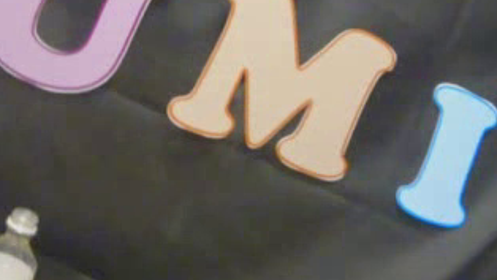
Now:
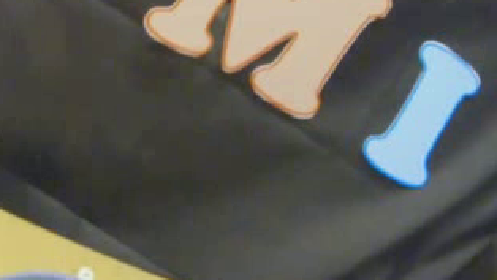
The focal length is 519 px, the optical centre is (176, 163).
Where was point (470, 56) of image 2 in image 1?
[484, 90]
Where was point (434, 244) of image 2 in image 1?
[485, 278]
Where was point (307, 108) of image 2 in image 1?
[335, 170]
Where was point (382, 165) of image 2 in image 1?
[418, 212]
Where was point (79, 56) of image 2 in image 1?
[114, 151]
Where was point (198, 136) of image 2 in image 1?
[237, 209]
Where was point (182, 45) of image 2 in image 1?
[206, 129]
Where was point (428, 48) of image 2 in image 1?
[441, 91]
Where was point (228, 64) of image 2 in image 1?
[252, 140]
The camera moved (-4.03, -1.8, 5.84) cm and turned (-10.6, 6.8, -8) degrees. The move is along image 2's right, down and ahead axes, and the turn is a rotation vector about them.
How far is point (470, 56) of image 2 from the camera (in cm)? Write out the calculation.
In image 1: (484, 90)
Lens distortion: too large to triangulate
Estimated depth ~ 91.4 cm
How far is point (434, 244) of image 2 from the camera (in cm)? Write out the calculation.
In image 1: (485, 278)
Lens distortion: too large to triangulate
Estimated depth ~ 102.7 cm
